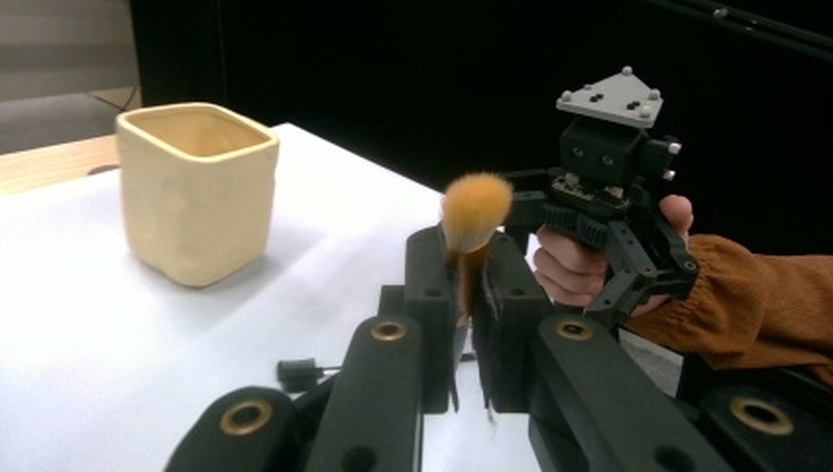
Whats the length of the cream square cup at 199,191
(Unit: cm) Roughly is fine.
14 centimetres.
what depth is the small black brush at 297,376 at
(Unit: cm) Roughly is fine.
28 centimetres.
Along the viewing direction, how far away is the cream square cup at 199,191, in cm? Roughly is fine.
27 centimetres.
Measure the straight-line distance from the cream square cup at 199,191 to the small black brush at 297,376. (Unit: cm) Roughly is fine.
14 centimetres.
